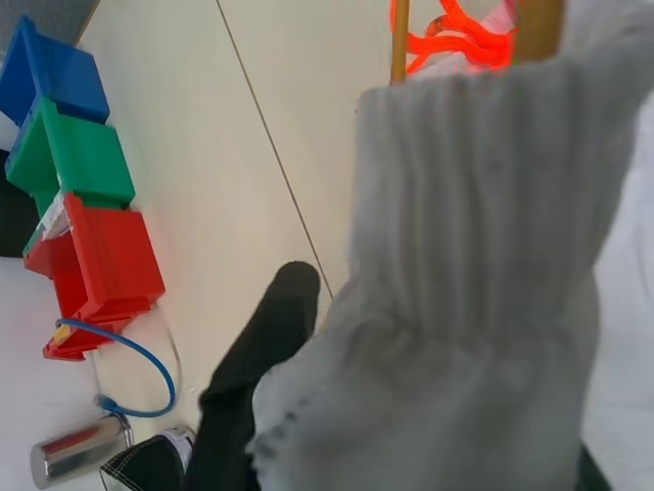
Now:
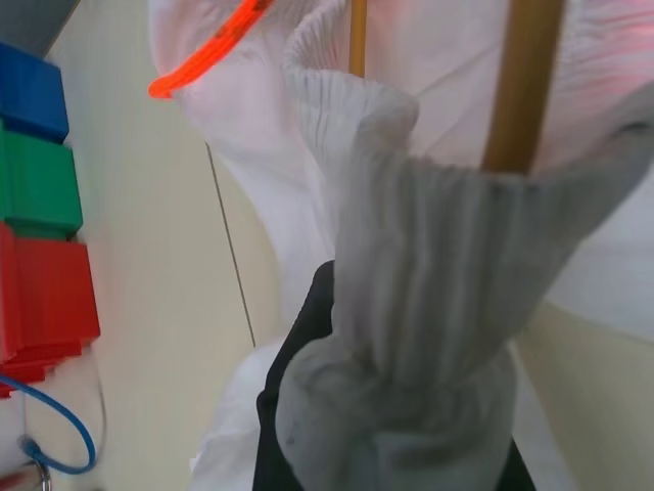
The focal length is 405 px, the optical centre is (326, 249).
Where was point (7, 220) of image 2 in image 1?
[75, 192]
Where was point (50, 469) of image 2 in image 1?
[129, 417]
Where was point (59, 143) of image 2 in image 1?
[102, 123]
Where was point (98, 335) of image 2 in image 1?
[163, 291]
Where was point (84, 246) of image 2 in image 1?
[139, 213]
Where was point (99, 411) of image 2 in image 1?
[173, 357]
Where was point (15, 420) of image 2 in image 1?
[89, 382]
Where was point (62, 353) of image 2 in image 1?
[135, 308]
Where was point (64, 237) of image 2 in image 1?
[120, 207]
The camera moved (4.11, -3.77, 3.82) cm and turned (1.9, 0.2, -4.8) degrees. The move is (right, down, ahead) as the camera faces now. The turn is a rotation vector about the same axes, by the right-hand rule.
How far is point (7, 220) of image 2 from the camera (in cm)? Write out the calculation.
Same point in image 1: (75, 192)
Lens distortion: small
Without the rotation = (75, 192) rotated by (-1.9, -0.2, 4.8) degrees = (79, 185)
Shift in x = 79 - 7 = 72 px
Pixels from centre = 79 - 326 = -247 px
Depth = (focal length * move right - pixels from centre * move ahead) / shift = (405 * 4.11 - (-247) * 3.82) / 72 = (1664.55 - (-943.54)) / 72 = 2608.09 / 72 = 36.2 cm
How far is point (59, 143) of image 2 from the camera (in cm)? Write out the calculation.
Same point in image 1: (102, 123)
Lens distortion: small
Without the rotation = (102, 123) rotated by (-1.9, -0.2, 4.8) degrees = (113, 119)
Shift in x = 113 - 59 = 54 px
Pixels from centre = 113 - 326 = -213 px
Depth = (focal length * move right - pixels from centre * move ahead) / shift = (405 * 4.11 - (-213) * 3.82) / 54 = (1664.55 - (-813.66)) / 54 = 2478.21 / 54 = 45.9 cm
